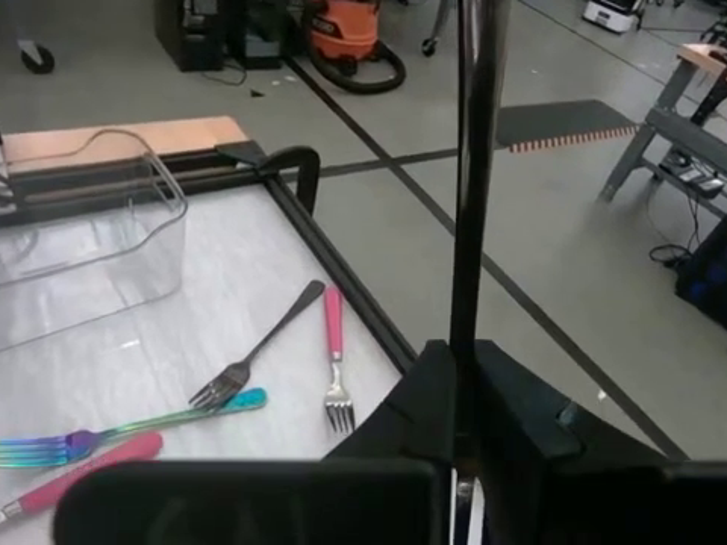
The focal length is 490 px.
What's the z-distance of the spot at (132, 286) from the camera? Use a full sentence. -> The image puts the spot at (132, 286) at a depth of 0.54m.
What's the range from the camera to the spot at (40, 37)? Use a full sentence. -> Seen from the camera, the spot at (40, 37) lies at a depth of 2.64m.
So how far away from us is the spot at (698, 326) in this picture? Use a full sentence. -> The range from the camera to the spot at (698, 326) is 1.99m.
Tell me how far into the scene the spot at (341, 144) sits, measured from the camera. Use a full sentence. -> Measured from the camera, the spot at (341, 144) is 2.49m away.
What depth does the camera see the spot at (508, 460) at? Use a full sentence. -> The z-distance from the camera to the spot at (508, 460) is 0.07m.
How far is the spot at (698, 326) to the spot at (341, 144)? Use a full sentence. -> The Euclidean distance from the spot at (698, 326) to the spot at (341, 144) measures 1.86m.
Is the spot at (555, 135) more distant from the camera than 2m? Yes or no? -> yes
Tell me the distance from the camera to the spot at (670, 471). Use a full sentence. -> The spot at (670, 471) sits 0.03m from the camera.
